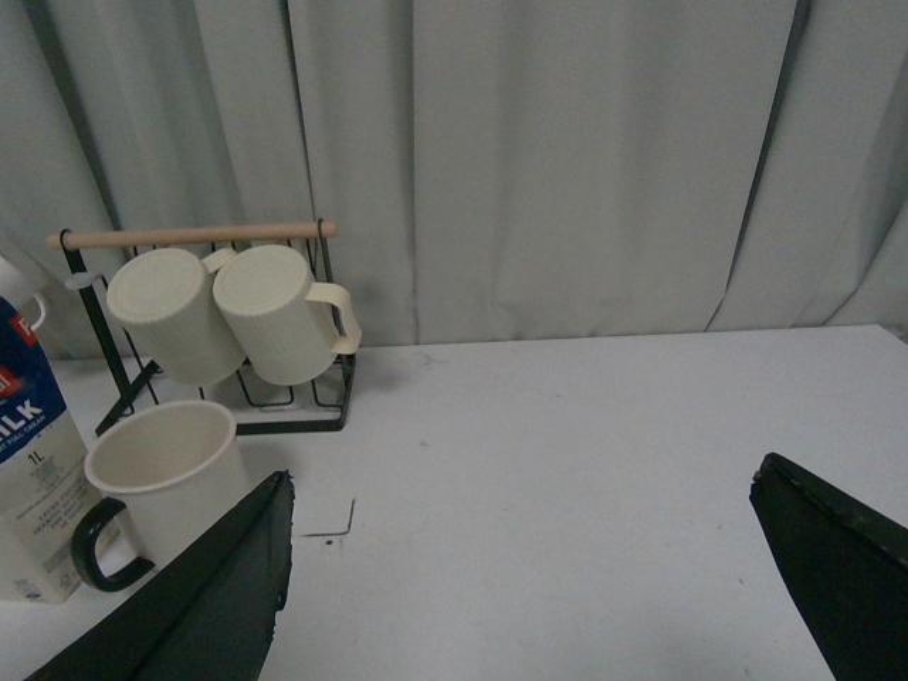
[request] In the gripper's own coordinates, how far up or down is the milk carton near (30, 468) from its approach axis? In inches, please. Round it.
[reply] down 6 inches
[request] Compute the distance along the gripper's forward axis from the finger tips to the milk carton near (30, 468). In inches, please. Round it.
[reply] about 7 inches
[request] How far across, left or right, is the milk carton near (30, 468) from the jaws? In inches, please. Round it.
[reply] left 10 inches
